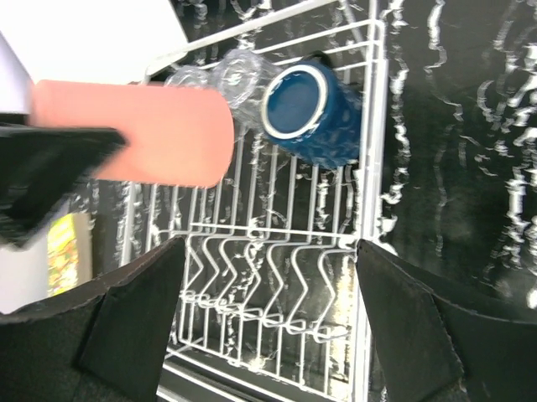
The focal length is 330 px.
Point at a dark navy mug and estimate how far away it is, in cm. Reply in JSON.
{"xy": [310, 110], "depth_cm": 28.9}
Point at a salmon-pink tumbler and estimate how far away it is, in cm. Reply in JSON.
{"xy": [178, 129], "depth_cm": 24.0}
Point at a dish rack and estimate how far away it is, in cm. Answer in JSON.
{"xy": [269, 305], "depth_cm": 41.7}
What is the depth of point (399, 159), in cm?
35.1
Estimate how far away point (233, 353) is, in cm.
44.4
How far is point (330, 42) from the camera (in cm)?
41.2
